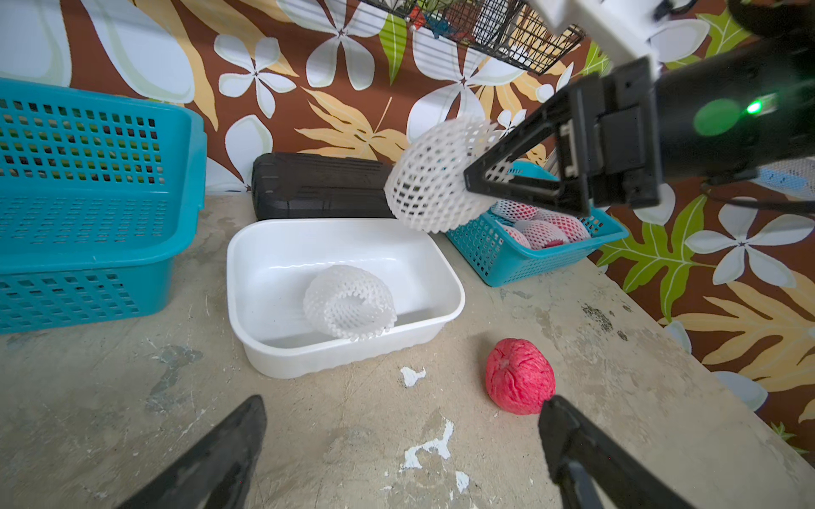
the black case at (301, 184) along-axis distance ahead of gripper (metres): 0.321
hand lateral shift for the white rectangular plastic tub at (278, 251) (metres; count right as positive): -0.152
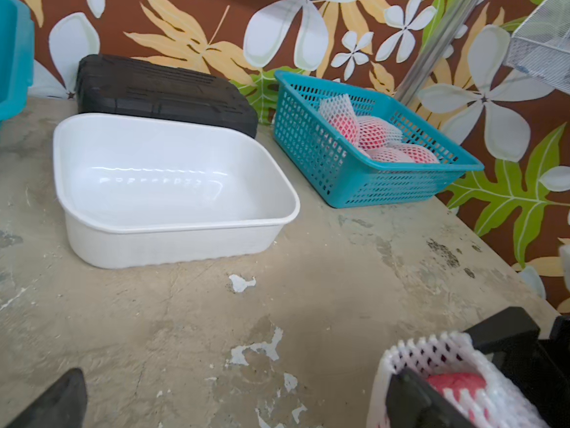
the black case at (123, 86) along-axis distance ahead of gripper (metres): 0.366
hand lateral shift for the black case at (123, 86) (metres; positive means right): -0.146
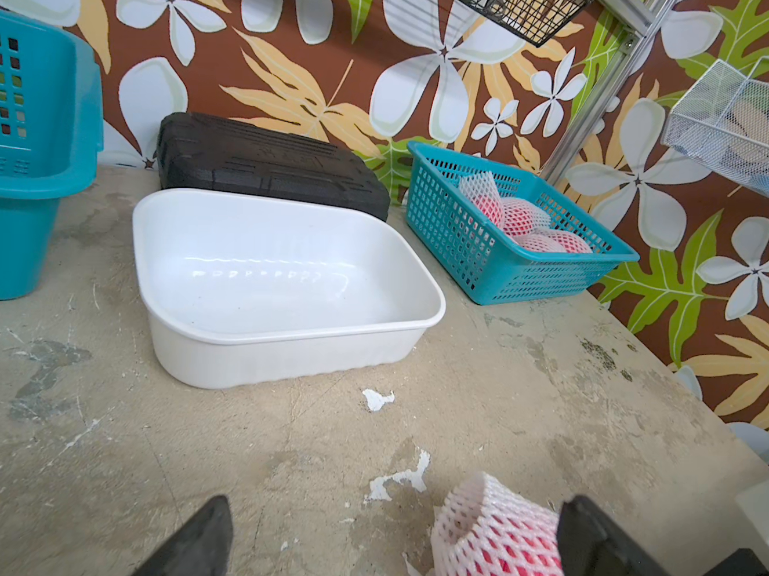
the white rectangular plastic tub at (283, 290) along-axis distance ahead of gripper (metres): 0.279
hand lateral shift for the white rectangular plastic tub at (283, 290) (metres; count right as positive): -0.112
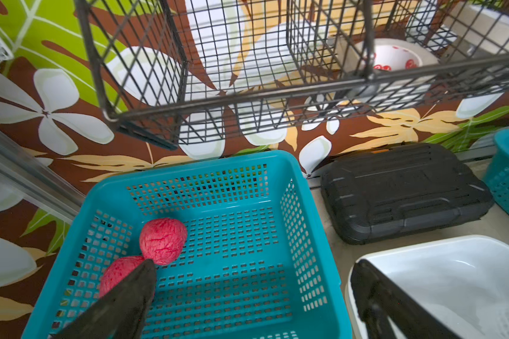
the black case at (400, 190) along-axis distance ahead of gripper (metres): 0.209
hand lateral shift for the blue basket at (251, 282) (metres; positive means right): -0.006
